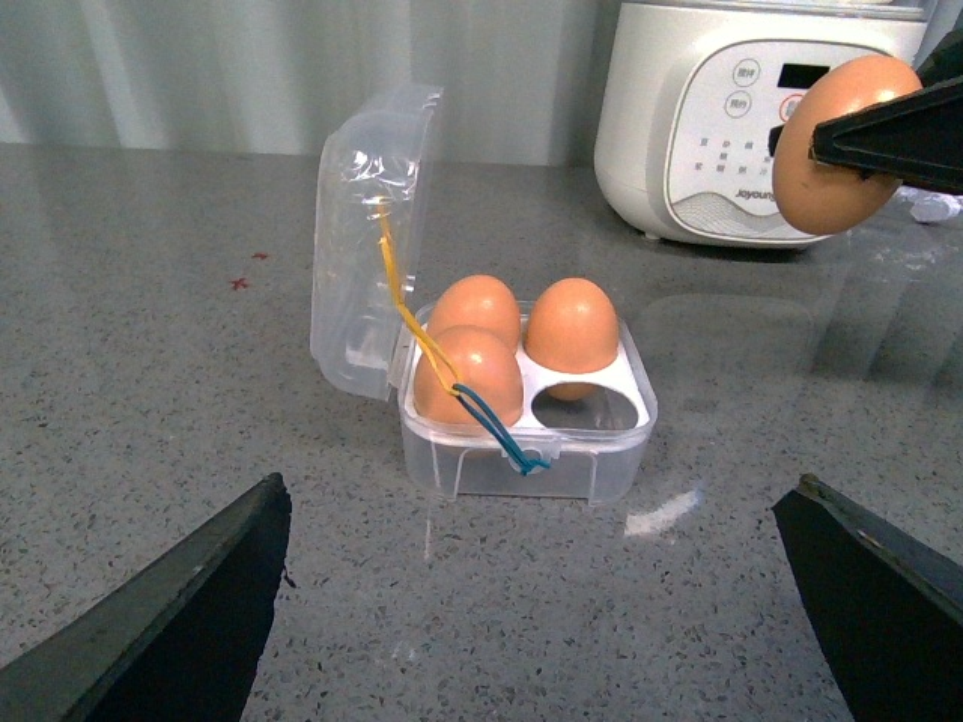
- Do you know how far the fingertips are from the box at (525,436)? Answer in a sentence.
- From the fingertips, the distance to the box at (525,436) comes to 112 mm.
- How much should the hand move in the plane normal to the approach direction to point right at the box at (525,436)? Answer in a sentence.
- The in-plane displacement from the gripper axis to the box at (525,436) amounts to 7 mm to the right and 58 mm down.
